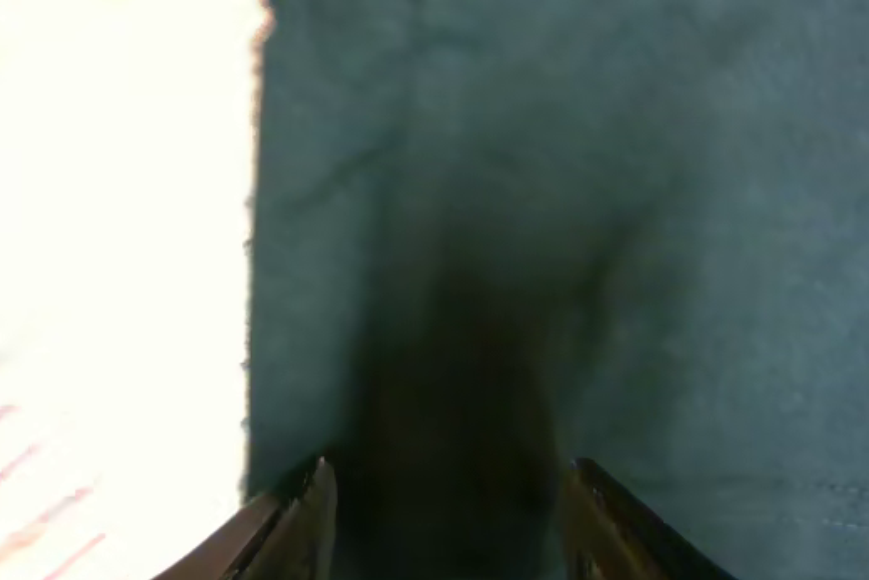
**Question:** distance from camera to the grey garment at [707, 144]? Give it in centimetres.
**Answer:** 11.2cm

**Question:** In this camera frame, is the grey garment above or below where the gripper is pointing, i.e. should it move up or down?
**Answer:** Up

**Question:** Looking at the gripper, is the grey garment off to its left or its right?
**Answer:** Right

